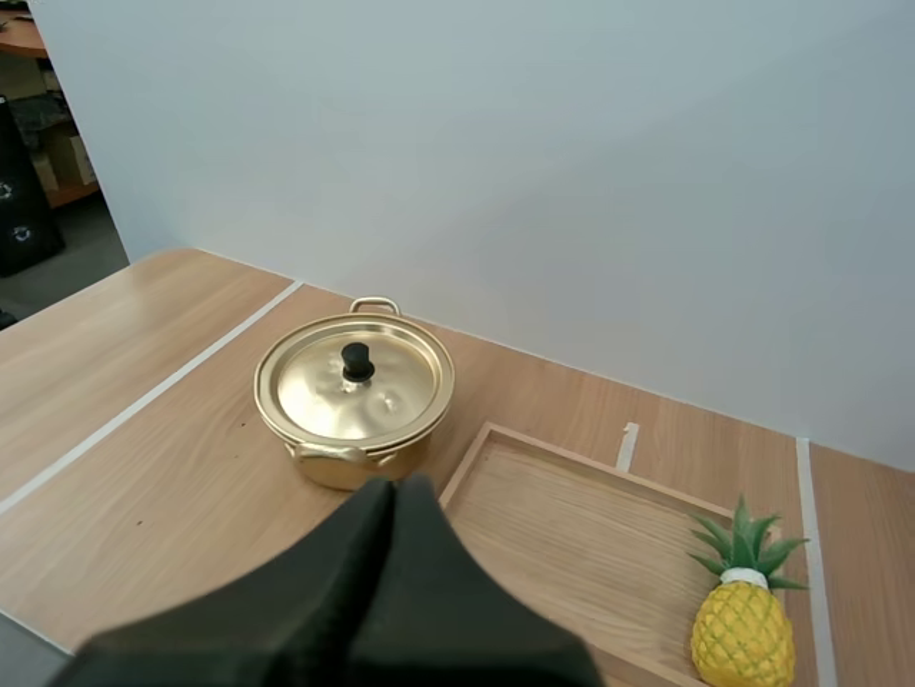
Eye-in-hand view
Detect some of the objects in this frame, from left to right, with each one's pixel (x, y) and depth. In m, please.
- gold metal pot: [353, 397], 0.457 m
- wooden tray: [599, 551], 0.436 m
- yellow toy pineapple: [742, 634], 0.334 m

